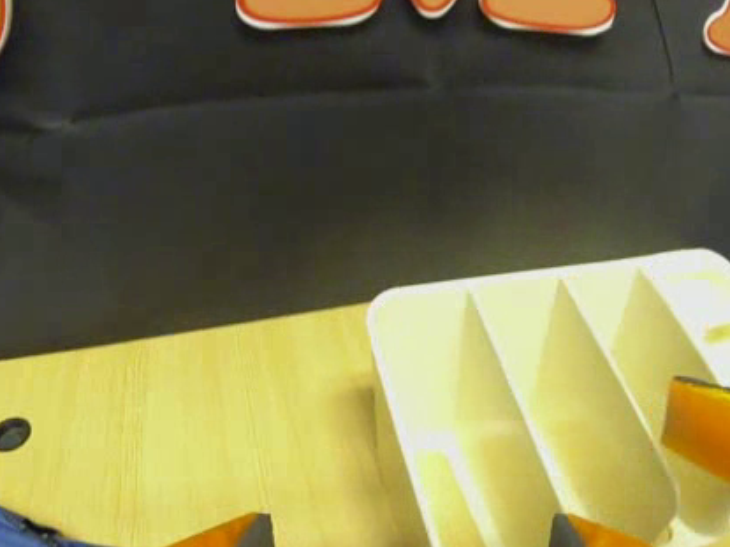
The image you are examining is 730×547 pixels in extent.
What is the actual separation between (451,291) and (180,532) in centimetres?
34.0

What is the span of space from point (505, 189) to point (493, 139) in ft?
0.249

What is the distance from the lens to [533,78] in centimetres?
52.0

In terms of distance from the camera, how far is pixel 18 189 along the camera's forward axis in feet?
1.581

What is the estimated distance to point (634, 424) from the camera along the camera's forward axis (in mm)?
348

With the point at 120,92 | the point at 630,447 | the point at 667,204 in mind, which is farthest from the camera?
the point at 667,204

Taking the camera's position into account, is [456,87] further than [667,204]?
No

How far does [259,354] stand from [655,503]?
1.524ft

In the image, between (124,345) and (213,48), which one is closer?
(213,48)

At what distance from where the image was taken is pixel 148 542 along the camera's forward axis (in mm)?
421

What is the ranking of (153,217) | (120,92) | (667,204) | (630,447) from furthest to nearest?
(667,204) > (153,217) > (120,92) > (630,447)

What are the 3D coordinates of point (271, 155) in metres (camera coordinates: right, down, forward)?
(-0.092, -0.131, 0.535)

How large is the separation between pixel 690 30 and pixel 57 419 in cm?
87.4

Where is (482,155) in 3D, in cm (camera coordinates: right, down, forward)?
(12.6, -14.6, 58.7)

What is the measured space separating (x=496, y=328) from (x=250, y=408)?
0.278 metres

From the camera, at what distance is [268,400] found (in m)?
0.581

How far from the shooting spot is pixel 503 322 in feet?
1.539

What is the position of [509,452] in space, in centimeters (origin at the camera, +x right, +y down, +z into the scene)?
(10.9, 15.5, 39.7)

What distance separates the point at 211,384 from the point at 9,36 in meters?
0.456

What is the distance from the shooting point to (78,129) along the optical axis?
0.454 m

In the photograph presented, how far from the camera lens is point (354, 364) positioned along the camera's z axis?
0.626 metres

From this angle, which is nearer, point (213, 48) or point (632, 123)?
point (213, 48)

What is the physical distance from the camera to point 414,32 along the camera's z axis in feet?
1.529
